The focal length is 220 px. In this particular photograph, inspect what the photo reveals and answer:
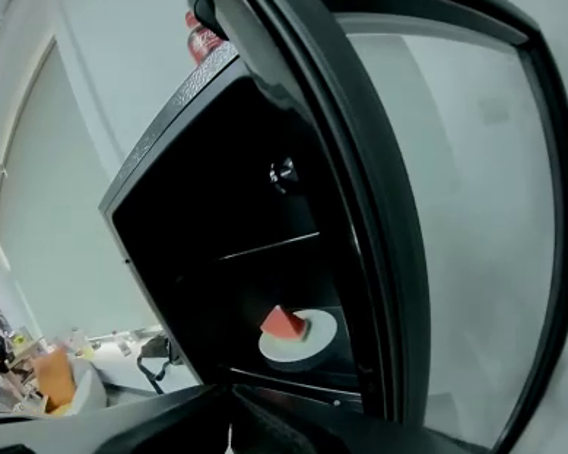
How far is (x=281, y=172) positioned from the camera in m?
0.208

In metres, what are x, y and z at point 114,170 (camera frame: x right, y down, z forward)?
(-0.638, -0.258, 0.713)

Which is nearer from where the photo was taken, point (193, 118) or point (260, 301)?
point (193, 118)

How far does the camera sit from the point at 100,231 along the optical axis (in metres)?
0.923

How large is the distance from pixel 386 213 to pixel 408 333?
5.4 centimetres

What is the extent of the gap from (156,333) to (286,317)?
109.7cm

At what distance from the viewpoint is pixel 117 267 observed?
96.5cm

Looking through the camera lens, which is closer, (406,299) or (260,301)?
(406,299)

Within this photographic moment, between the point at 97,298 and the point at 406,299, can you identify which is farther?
the point at 97,298

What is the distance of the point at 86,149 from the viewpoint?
2.627ft

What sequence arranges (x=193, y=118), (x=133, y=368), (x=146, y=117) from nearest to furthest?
(x=193, y=118)
(x=146, y=117)
(x=133, y=368)

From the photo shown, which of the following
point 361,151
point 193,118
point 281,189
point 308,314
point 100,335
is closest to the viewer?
point 361,151

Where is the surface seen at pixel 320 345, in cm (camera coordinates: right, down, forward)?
(7.2, 20.3, 35.6)

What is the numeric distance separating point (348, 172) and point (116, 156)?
93.5 centimetres

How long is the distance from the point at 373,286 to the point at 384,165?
0.153 feet

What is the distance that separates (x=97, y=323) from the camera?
1219 mm

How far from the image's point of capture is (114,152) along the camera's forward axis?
69.6 cm

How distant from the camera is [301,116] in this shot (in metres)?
0.088

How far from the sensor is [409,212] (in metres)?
0.089

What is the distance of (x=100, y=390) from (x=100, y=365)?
215 mm

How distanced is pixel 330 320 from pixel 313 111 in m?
0.409

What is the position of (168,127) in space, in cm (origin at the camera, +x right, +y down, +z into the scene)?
(-10.3, -9.9, 18.8)

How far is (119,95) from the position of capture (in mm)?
632
